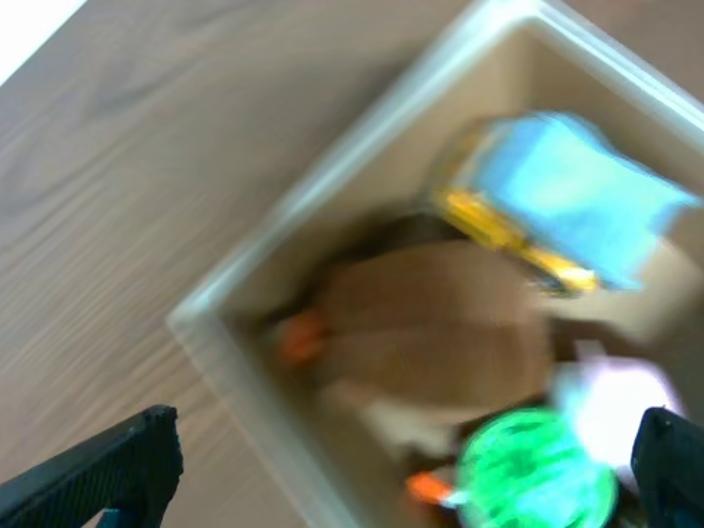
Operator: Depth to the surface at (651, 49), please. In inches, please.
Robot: Approx. 10.1 inches
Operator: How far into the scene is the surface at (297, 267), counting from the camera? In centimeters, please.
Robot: Approx. 22.2 centimeters
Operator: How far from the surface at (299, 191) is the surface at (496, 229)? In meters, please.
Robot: Approx. 0.086 meters
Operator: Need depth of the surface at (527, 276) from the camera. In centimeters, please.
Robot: Approx. 19.2 centimeters
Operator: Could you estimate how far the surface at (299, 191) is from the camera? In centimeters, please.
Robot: Approx. 19.7 centimeters
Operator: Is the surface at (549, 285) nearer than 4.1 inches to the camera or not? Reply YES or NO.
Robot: NO
